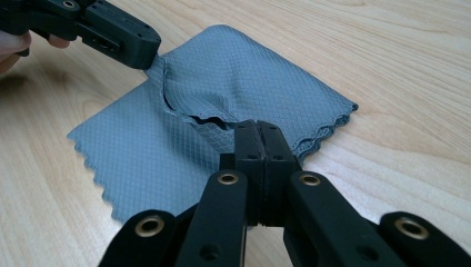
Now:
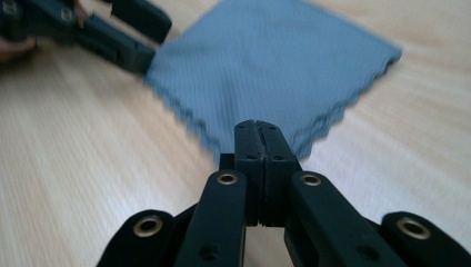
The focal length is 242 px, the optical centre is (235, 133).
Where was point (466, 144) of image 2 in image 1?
hidden
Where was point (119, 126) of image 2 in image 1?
[38, 212]
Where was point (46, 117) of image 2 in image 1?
out of view
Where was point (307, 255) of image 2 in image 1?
on the gripper
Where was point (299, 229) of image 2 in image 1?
on the gripper
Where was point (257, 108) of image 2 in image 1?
[185, 191]
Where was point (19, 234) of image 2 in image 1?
out of view
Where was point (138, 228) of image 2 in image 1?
on the gripper
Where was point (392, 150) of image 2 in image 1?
hidden
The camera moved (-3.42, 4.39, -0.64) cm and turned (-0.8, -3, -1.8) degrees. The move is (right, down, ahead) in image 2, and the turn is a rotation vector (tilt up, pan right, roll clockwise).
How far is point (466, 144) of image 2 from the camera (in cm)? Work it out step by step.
Match in image 1: hidden, so can't triangulate
Estimated depth: about 11.4 cm
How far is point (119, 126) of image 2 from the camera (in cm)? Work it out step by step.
Match in image 1: (38, 212)
Lens distortion: small
With the camera's turn undone = (38, 212) rotated by (0.8, 3, 1.8) degrees = (57, 199)
Shift in y = 199 - 126 = 73 px
Pixels from centre = 199 - 133 = 66 px
Depth = (focal length * move down - pixels from centre * move ahead) / shift = (242 * 4.39 - 66 * (-0.64)) / 73 = (1062.38 - (-42.24)) / 73 = 1104.62 / 73 = 15.1 cm
